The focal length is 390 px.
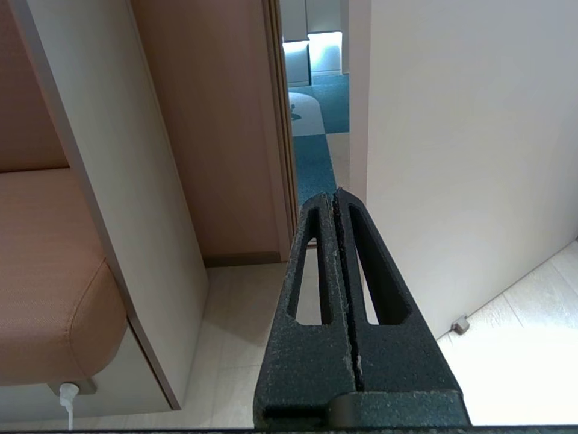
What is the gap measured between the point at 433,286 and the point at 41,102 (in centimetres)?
97.2

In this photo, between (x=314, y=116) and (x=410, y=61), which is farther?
(x=314, y=116)

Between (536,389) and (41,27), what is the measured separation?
1132 millimetres

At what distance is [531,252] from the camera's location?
1.030 metres

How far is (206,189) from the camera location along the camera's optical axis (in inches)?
45.09

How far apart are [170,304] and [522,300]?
90.6 centimetres

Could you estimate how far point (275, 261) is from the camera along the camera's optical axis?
129.1 centimetres

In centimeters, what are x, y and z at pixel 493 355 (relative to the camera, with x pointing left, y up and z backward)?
(-48.8, -33.0, -91.3)

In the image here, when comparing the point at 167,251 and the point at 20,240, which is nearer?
the point at 20,240

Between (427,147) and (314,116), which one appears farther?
(314,116)

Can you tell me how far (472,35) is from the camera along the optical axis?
21.54 inches

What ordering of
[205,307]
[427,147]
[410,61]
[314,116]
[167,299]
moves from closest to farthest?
[410,61], [427,147], [167,299], [205,307], [314,116]

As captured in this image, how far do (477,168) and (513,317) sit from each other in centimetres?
50.8

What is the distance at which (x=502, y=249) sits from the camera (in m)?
0.923

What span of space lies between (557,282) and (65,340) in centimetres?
118.0

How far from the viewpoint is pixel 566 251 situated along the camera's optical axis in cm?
114.1

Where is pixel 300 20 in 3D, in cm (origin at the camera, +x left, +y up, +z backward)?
(-8.0, 138.8, -278.6)

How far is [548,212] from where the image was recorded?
0.975 metres

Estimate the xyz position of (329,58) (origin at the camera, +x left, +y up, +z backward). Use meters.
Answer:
(-0.313, 1.210, -3.011)

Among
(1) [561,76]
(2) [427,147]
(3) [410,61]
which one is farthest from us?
(1) [561,76]

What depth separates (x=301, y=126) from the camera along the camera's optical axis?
2.253 metres

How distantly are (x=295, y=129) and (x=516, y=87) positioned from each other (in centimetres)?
163.1

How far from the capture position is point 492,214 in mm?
818
